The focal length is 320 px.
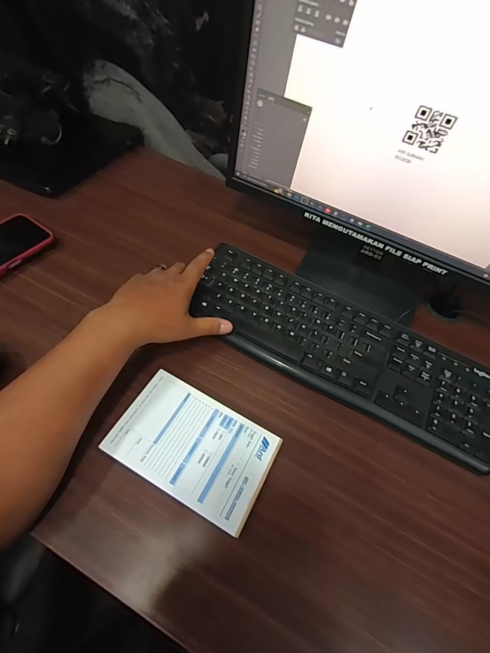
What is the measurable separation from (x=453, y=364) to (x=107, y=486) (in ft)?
1.464

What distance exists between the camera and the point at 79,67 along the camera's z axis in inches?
24.87

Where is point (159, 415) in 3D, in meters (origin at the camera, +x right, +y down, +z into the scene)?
(-0.096, 0.100, 0.357)

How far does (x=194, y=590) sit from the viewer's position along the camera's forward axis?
285mm

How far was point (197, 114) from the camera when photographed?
58.8 centimetres

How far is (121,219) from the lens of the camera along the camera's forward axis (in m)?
0.529

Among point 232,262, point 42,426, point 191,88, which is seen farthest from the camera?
point 191,88

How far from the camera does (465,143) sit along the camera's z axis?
0.336 metres

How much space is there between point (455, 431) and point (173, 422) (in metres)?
0.330

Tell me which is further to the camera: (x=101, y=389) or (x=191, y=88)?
(x=191, y=88)

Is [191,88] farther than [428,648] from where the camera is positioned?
Yes

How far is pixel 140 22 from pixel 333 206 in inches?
17.54

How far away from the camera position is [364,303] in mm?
502

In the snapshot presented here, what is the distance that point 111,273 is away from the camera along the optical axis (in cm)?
47.1

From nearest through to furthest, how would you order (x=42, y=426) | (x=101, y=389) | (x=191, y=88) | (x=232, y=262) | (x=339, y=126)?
(x=42, y=426) → (x=101, y=389) → (x=339, y=126) → (x=232, y=262) → (x=191, y=88)

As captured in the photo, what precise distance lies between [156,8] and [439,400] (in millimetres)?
708

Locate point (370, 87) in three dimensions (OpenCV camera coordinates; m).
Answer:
(0.133, -0.254, 0.337)

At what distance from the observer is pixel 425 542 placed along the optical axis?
1.064 ft

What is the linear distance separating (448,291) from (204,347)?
400 mm

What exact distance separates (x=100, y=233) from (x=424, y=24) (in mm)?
464

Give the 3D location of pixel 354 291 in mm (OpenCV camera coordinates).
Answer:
(175, -56, 507)

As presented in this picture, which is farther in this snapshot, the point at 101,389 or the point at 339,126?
the point at 339,126

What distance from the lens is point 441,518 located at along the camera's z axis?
34.1cm
